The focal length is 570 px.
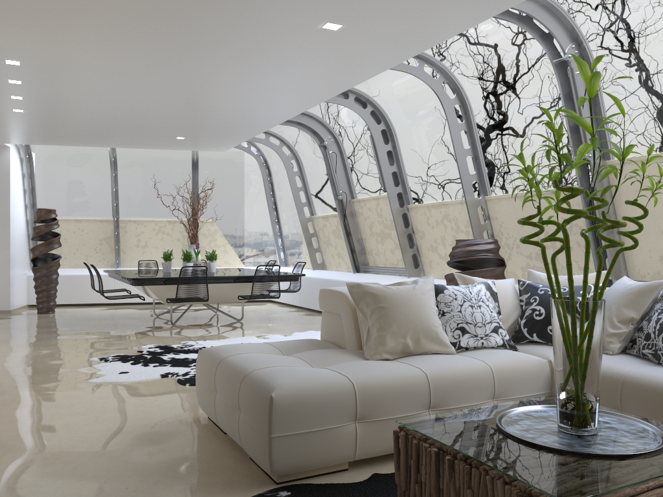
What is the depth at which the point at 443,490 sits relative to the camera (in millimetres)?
2115

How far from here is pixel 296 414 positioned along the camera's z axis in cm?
273

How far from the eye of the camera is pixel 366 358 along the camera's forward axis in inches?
138

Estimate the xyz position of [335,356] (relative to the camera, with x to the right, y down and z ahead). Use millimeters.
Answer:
(21, 654, 3464)

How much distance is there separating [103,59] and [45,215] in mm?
5424

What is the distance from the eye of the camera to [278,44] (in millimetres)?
4973

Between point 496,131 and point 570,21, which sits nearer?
point 570,21

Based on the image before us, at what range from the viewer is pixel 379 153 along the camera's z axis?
7.80 m

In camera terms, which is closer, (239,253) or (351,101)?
(351,101)

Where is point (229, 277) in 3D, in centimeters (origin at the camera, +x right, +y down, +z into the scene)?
(-139, 39, 785)

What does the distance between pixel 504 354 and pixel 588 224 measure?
7.48 ft

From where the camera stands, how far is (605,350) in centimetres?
359

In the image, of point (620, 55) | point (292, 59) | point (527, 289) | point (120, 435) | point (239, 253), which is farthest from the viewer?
point (239, 253)

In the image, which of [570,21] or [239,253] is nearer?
[570,21]

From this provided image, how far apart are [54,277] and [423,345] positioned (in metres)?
8.37

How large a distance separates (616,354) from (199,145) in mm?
7862

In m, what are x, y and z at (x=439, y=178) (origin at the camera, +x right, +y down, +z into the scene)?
(1.38, -0.89, 7.30)

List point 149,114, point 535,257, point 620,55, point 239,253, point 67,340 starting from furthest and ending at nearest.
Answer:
point 239,253 → point 149,114 → point 67,340 → point 535,257 → point 620,55

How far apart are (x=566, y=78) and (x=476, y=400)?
3.25 metres

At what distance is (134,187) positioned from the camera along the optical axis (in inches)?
453

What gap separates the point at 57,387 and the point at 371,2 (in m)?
3.90

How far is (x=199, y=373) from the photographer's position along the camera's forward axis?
375 cm

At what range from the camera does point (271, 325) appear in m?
8.48
